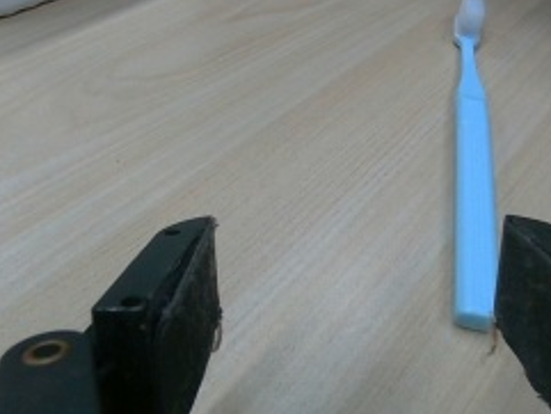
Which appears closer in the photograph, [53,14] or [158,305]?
[158,305]

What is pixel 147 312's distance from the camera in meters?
0.067

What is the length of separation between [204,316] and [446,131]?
142 mm

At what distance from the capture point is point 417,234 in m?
0.158

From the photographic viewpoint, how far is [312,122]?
197 mm

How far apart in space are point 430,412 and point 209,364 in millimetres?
57

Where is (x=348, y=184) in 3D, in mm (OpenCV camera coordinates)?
(26, -8, 173)

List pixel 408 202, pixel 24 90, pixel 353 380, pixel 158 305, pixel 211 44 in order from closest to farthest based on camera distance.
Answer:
1. pixel 158 305
2. pixel 353 380
3. pixel 408 202
4. pixel 24 90
5. pixel 211 44

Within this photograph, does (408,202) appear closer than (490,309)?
No

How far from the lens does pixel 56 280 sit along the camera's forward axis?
146 mm

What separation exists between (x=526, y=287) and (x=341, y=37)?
0.622 ft

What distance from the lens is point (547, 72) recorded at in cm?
22.7

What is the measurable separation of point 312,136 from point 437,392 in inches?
4.13

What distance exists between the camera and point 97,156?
0.595 feet

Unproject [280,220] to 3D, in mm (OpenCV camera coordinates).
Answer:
(2, 4, 161)

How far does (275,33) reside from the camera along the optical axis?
0.245 meters

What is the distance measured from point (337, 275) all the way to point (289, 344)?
27 mm

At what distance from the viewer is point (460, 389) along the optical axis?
122mm

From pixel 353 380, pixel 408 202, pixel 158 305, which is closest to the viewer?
pixel 158 305

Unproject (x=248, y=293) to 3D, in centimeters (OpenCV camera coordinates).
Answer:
(-0.7, 2.5, 14.2)

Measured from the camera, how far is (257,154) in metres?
0.183

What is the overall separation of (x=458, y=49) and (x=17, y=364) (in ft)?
0.772

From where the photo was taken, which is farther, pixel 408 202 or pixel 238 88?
pixel 238 88
